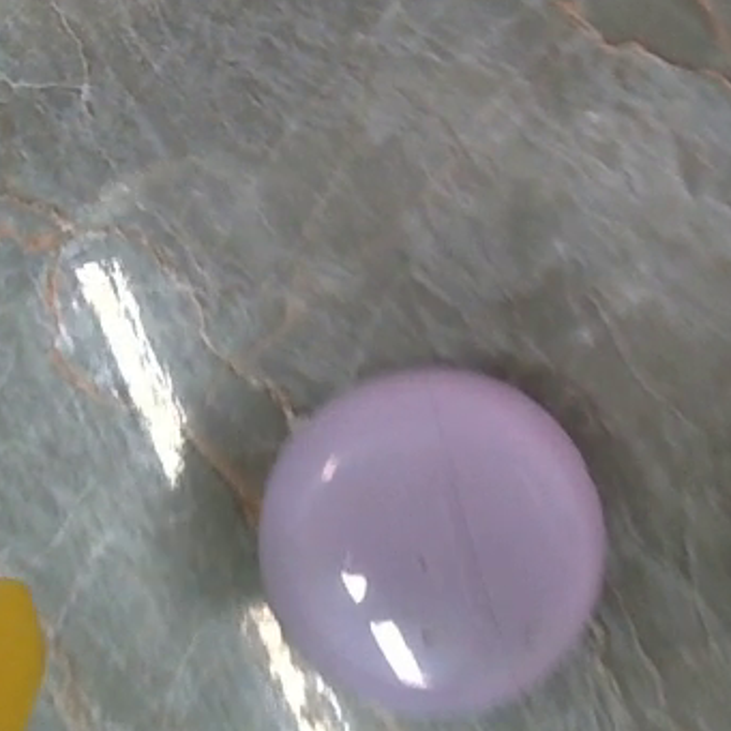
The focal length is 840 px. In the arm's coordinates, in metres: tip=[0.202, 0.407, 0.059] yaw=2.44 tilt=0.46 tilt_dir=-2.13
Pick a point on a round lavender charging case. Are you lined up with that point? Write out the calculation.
Round lavender charging case: at (431, 530)
Where the gripper would land: (465, 558)
Gap right in the image: about -0.005 m
Gap up in the image: about 0.004 m
Image right, in the arm's axes = (cos(yaw), sin(yaw)) = (cos(2.44), sin(2.44)) = (-0.764, 0.645)
Image up, in the arm's axes = (-sin(yaw), cos(yaw)) = (-0.645, -0.764)
Move = gap right * image right + gap up * image up = -0.005 * (-0.764, 0.645) + 0.004 * (-0.645, -0.764) = (0.001, -0.006) m
Target = tip + move = (0.202, 0.407) + (0.001, -0.006) = (0.203, 0.401) m
Distance to move = sqrt(0.001^2 + (-0.006)^2) = 0.006 m
Lined up (within 0.02 m)? 0.006 < 0.02, so yes
